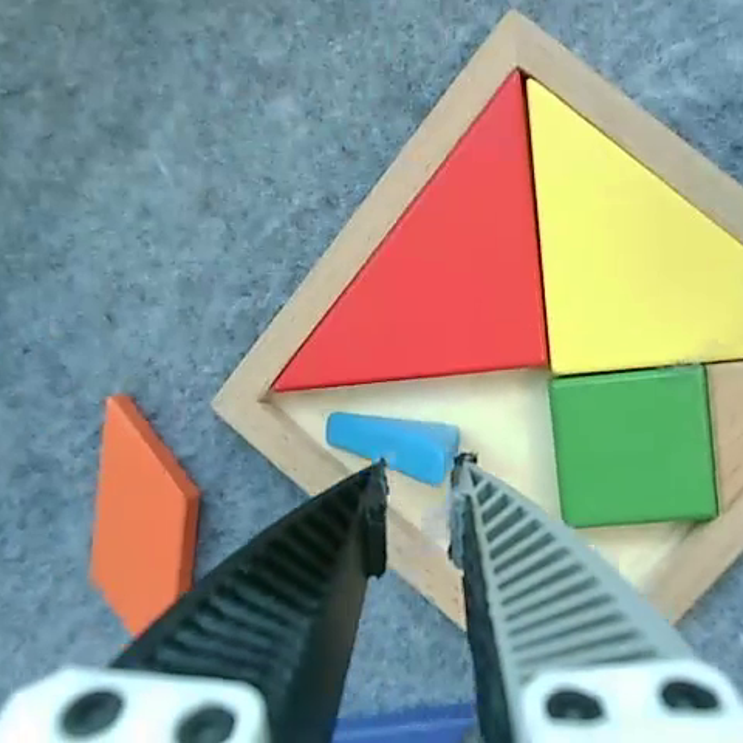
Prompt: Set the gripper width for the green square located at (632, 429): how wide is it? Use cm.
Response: 3.5 cm

